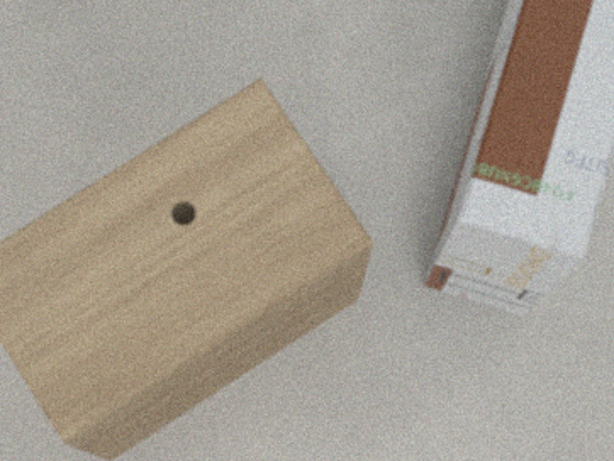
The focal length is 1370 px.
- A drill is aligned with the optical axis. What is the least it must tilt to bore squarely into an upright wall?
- 77°
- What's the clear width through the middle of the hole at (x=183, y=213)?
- 0.4 cm
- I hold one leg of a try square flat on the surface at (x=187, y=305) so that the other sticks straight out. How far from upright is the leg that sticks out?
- 0°
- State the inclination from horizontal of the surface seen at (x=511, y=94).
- 1°
